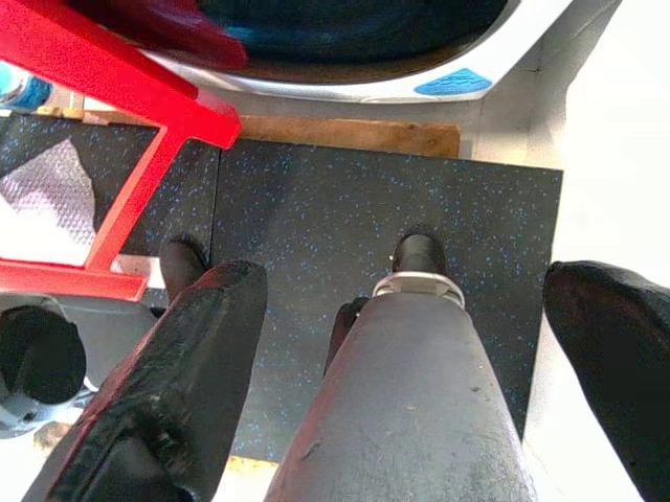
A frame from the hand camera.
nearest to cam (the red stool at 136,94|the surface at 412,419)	the surface at 412,419
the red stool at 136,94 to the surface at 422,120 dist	18.2 inches
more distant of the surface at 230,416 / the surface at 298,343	the surface at 298,343
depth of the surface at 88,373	13.5 inches
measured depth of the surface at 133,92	16.9 inches
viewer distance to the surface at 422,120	28.5 inches
